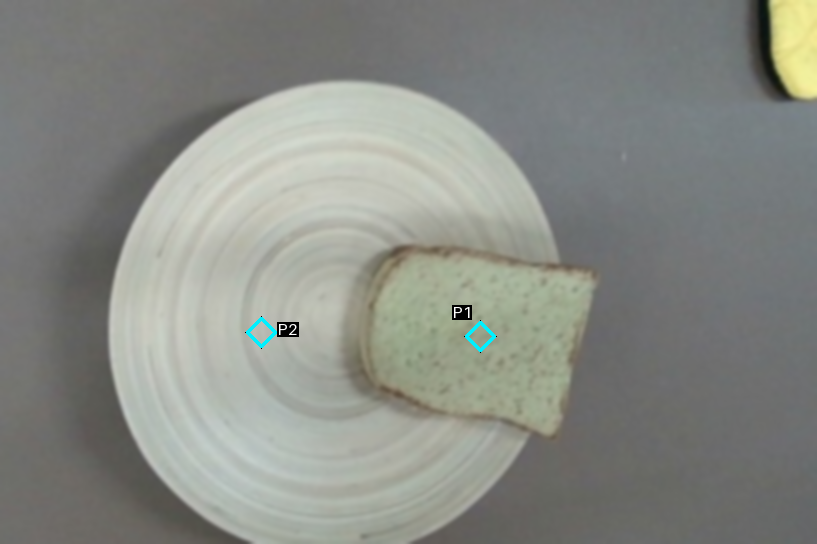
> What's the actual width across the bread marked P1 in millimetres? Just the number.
141
